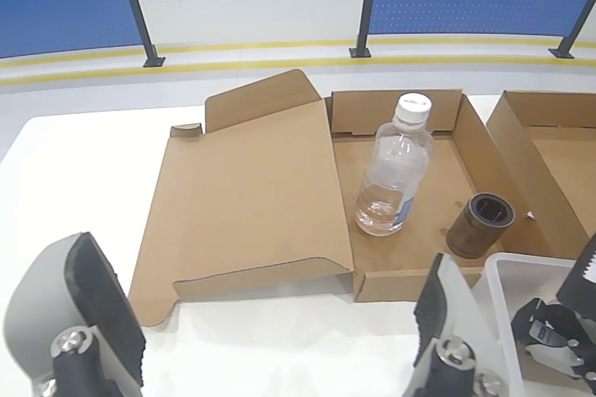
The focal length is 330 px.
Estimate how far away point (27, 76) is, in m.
2.32
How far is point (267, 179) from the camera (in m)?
0.45
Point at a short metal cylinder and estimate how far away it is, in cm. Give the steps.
Position in the image: (486, 214)
Edge pixels: (461, 210), (496, 240)
Span in the image = √((496 - 461)² + (240 - 210)²) = 46 px
Actual span ≈ 5.1 cm
Depth = focal length × actual span / span in the image = 330 × 5.1 / 46 = 36.6 cm
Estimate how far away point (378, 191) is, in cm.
36.9
